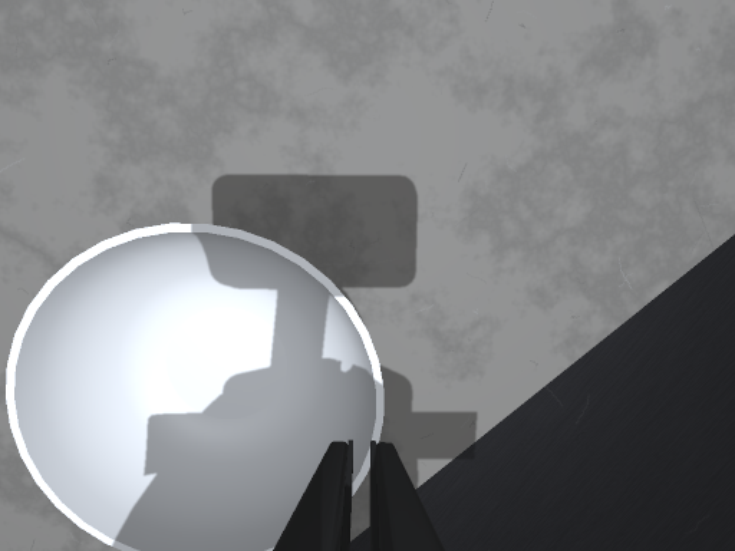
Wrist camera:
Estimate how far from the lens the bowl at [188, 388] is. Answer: Close to 0.218 m.
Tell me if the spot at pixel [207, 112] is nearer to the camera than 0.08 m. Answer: No.
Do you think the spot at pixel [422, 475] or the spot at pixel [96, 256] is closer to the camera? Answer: Should be the spot at pixel [96, 256].
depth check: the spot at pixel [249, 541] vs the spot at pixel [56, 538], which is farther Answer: The spot at pixel [56, 538] is further away.
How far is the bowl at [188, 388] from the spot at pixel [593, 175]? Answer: Around 0.210 m.
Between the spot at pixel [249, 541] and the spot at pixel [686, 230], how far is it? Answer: It's about 0.240 m.
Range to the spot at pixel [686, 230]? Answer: It's 0.221 m away.
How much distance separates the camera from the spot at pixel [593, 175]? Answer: The spot at pixel [593, 175] sits about 0.213 m away.
